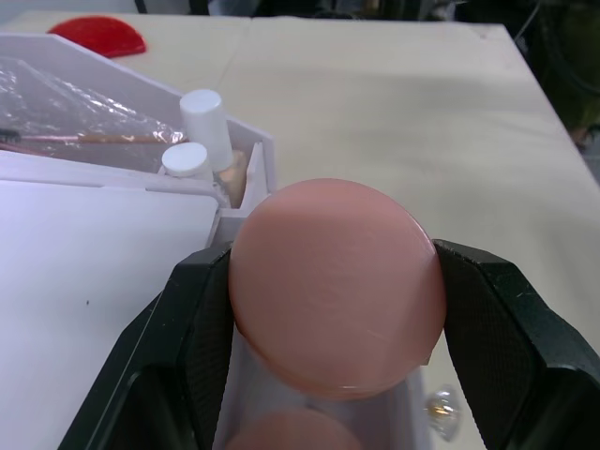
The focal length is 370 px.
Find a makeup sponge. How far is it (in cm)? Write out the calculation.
Pixel: (336, 283)
Endpoints: (266, 200), (406, 375)
Span in pixels = sqrt((406 - 266)**2 + (375 - 200)**2) = 224 px
Real span ~ 5.2 cm
Depth = focal length * real span / span in pixels = 370 * 5.2 / 224 = 8.6 cm
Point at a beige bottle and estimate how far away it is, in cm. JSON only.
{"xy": [202, 112], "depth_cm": 21.7}
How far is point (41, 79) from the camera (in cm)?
24.9
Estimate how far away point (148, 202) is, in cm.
16.7
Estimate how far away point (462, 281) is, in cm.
8.0
